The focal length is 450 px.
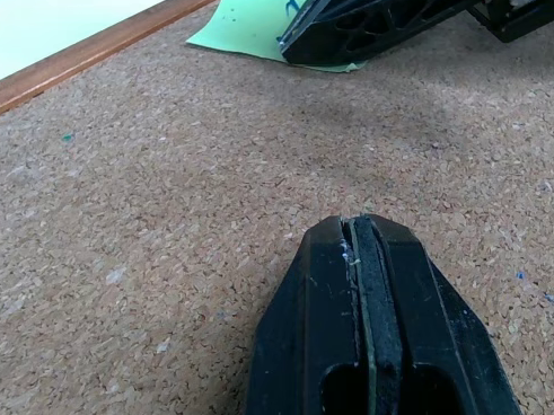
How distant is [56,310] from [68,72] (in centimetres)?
11.0

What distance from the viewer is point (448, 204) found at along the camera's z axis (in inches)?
4.61

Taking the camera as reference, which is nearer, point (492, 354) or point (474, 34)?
point (492, 354)

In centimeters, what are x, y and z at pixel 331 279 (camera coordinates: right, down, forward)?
(0.9, 1.1, 7.1)

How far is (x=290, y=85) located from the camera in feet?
0.531

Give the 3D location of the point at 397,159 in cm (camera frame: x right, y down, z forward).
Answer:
(3.6, -1.4, 13.1)

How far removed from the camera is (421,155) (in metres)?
0.131

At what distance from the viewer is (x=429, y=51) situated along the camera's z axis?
0.171 meters

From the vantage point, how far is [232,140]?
0.143 meters

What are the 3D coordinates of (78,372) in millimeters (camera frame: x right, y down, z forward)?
(-41, 34, 95)

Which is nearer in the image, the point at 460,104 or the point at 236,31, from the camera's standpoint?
the point at 460,104

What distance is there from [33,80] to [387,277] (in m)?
0.163

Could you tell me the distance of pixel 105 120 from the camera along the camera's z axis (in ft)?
0.514

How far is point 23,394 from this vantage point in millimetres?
94

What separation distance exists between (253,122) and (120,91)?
56 millimetres

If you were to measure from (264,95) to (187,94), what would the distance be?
28 mm

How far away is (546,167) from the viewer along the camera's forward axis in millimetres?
123

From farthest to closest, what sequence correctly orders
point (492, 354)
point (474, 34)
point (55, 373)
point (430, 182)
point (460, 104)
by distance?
point (474, 34) > point (460, 104) > point (430, 182) > point (55, 373) > point (492, 354)

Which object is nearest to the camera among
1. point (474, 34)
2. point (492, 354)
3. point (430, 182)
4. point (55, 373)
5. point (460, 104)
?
point (492, 354)

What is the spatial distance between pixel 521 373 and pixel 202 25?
0.185m

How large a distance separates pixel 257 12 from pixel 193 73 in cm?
4.8

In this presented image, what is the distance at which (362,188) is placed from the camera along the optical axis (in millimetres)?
124

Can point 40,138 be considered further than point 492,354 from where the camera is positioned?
Yes
